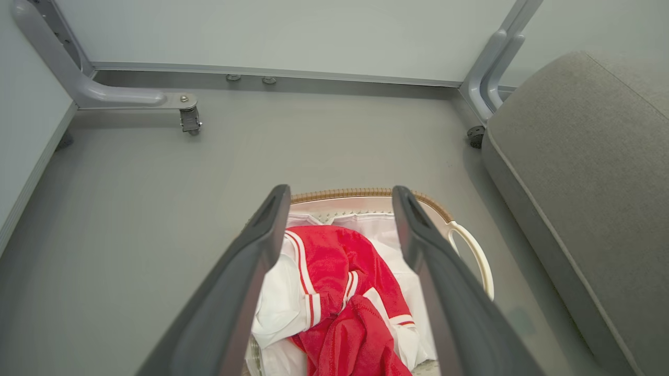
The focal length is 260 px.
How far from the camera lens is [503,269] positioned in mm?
525

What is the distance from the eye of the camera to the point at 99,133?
21.77 inches

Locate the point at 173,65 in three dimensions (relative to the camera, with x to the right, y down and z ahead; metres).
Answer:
(-0.390, -0.323, 0.592)

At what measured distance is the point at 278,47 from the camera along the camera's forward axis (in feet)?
1.97

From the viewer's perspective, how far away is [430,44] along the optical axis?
652mm

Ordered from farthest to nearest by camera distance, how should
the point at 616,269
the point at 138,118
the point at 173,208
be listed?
the point at 138,118
the point at 173,208
the point at 616,269

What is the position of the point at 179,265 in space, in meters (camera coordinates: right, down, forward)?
(-0.270, 0.115, 0.430)

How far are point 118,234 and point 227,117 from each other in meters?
0.36

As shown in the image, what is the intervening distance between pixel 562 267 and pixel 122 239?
2.585ft

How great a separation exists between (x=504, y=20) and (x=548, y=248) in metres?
0.57

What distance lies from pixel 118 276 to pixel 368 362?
41.8cm

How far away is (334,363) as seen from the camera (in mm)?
276

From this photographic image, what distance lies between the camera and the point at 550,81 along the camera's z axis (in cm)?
45.0

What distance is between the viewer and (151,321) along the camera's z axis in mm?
378

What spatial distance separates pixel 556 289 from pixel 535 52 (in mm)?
675

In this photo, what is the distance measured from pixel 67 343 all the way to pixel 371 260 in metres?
0.46

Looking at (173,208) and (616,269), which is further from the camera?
(173,208)

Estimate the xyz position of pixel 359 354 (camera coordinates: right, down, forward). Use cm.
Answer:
(2.8, 17.9, 28.5)

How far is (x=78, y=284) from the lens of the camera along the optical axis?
38.5 cm

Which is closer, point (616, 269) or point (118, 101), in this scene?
point (616, 269)

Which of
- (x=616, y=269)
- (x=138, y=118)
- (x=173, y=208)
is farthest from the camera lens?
(x=138, y=118)

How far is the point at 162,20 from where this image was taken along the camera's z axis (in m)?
0.51

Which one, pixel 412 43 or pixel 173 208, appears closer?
pixel 173 208
